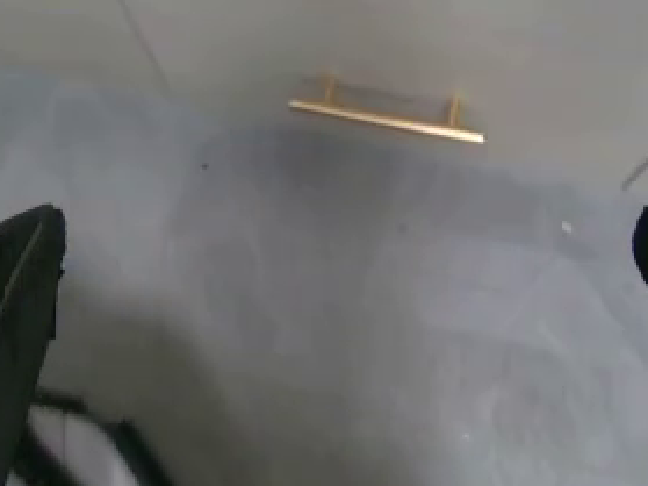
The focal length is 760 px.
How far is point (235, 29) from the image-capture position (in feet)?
1.738

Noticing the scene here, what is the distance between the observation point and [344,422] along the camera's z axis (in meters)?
0.702

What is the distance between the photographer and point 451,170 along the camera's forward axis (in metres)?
0.750

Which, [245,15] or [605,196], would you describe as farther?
[605,196]

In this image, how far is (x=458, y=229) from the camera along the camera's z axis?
73.5 cm

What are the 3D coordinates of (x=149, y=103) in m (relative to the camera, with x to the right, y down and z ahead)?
(-0.184, -0.148, 0.798)

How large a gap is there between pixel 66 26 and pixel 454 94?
1.007 ft

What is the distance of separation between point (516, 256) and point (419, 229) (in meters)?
0.095

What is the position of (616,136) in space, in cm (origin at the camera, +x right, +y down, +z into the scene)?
(21.1, -7.8, 55.7)

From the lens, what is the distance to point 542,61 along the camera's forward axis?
0.482 metres

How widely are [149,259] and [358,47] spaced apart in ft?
1.137

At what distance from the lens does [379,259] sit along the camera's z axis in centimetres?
73.5

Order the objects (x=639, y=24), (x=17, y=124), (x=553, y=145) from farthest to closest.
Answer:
(x=17, y=124) > (x=553, y=145) > (x=639, y=24)

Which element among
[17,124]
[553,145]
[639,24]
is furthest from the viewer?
[17,124]

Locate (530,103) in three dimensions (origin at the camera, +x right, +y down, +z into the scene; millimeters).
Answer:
(145, -98, 538)

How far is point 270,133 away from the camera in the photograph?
30.62 inches

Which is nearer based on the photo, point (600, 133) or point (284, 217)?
point (600, 133)

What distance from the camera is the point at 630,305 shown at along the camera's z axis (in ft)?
2.330

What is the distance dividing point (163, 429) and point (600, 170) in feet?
1.478

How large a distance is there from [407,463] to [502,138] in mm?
302

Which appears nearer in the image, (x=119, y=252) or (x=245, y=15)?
(x=245, y=15)

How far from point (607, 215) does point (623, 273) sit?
0.186 feet

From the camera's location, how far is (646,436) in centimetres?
68.4
